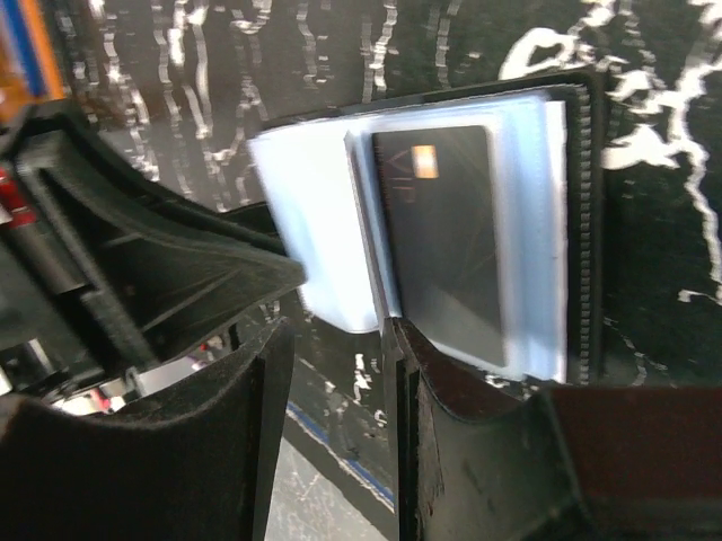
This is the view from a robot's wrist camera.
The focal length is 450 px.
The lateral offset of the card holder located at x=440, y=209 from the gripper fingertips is 1.4 inches to the right.
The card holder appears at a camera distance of 5.9 inches.
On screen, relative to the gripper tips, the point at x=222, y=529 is lower.
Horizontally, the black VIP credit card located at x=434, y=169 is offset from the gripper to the right.
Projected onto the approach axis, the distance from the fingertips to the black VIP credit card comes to 1.5 inches.
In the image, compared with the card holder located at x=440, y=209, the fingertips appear lower.
